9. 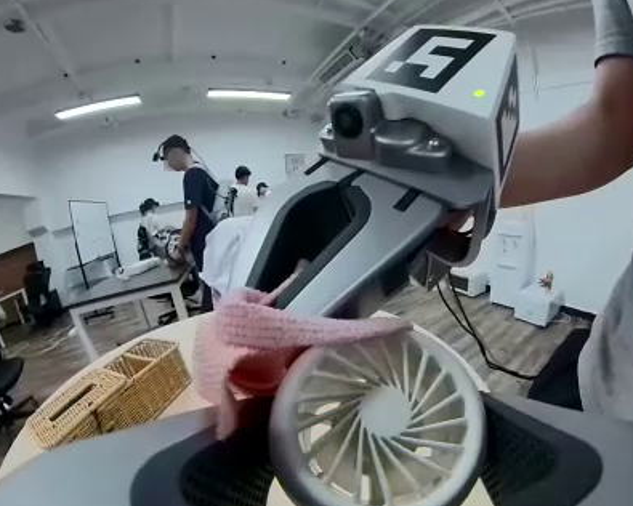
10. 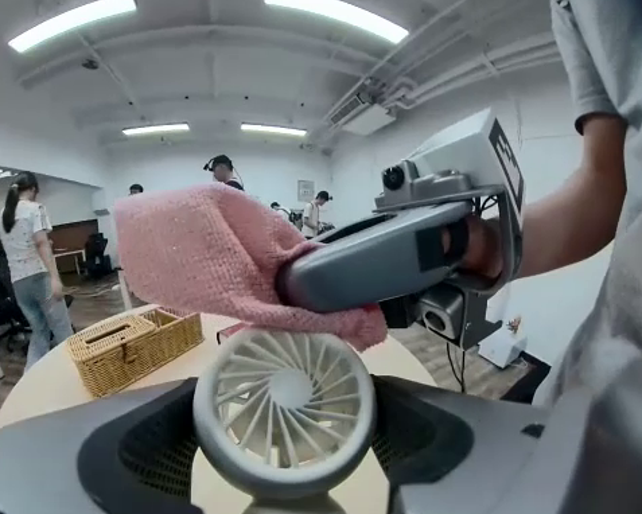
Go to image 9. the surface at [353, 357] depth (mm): 91
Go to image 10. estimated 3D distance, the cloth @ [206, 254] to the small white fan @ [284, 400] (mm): 73
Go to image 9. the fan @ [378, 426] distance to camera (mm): 78
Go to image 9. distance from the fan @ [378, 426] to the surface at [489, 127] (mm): 126
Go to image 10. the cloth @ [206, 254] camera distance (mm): 65
